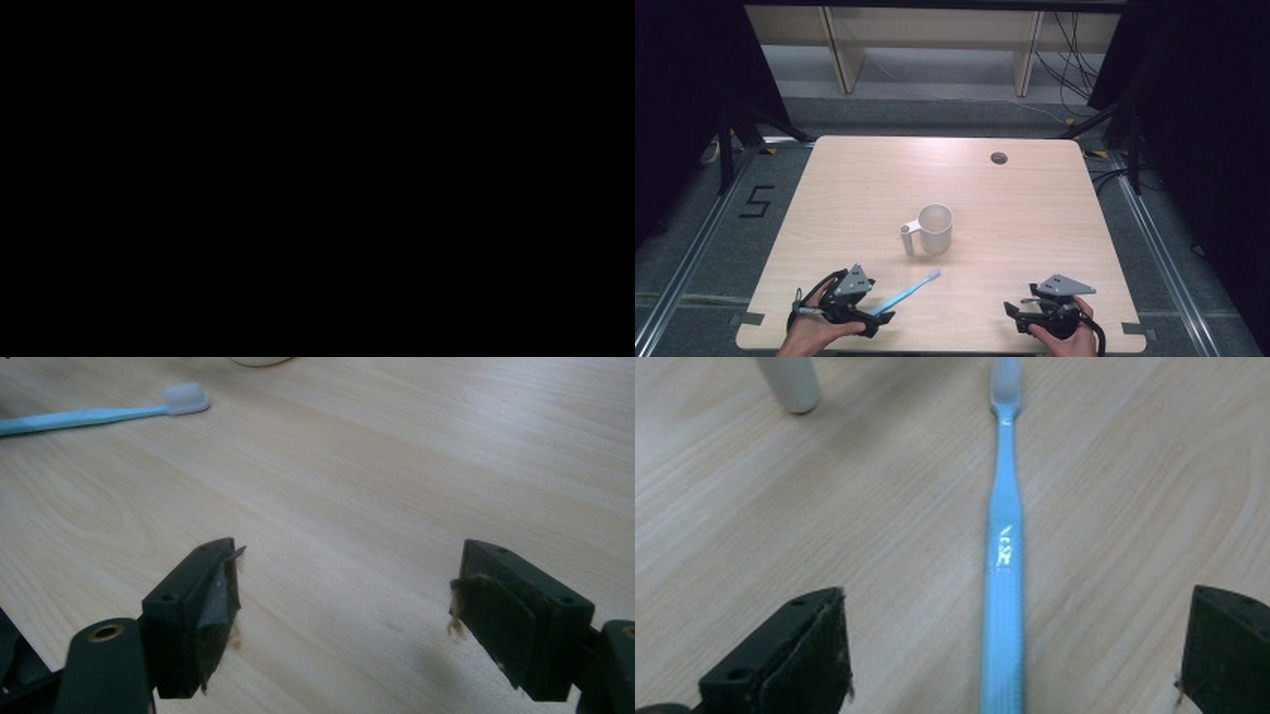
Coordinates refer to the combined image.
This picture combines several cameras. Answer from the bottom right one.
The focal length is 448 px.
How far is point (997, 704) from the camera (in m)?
0.126
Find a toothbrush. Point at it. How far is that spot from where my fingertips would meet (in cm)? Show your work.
Where the fingertips would meet: pixel (1020, 608), depth ≈ 11.4 cm
Toothbrush: pixel (1001, 600), depth ≈ 13.8 cm
Forward = object depth - fingertip depth = 13.8 - 11.4 = 2.4 cm
Right of the fingertips ≈ -0.4 cm
Down from the fingertips ≈ -0.1 cm
Distance = sqrt(forward^2 + right^2 + down^2) = sqrt(2.4^2 + (-0.4)^2 + (-0.1)^2) = 2.4 cm
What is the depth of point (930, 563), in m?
0.149
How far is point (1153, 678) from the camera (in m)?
0.136
